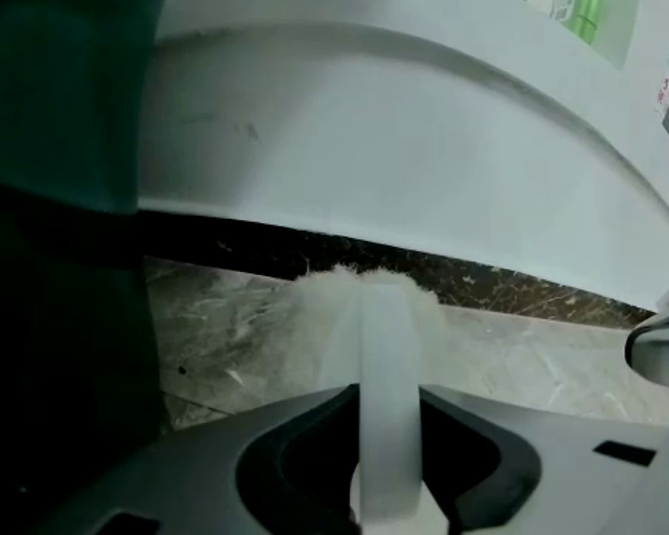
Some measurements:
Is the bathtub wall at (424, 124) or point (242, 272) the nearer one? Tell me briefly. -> The closer one is the bathtub wall at (424, 124).
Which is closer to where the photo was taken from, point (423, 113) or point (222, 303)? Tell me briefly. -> Point (423, 113) is nearer the lens.
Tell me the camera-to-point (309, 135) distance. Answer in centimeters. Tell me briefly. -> 24.5 cm.
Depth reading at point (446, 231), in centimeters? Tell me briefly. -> 27.8 cm, roughly.
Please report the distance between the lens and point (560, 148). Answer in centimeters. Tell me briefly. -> 17.7 cm from the camera.
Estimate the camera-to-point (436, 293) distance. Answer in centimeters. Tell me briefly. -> Depth: 33.0 cm.
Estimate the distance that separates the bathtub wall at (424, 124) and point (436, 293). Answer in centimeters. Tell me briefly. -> roughly 24.5 cm
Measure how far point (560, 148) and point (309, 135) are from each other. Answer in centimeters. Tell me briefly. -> Looks like 31.9 cm.
